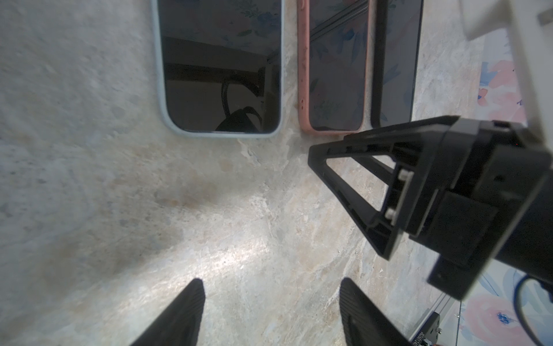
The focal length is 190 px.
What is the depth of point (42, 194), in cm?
8.3
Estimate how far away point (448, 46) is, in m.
0.296
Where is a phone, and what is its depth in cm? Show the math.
Location: (217, 40)
Edge pixels: (157, 68), (281, 68)
Size in pixels = 281 − 157 = 124 px
Real size ≈ 7.2 cm
Depth = focal length × real size / size in pixels = 190 × 7.2 / 124 = 11.0 cm
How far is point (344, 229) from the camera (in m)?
0.205
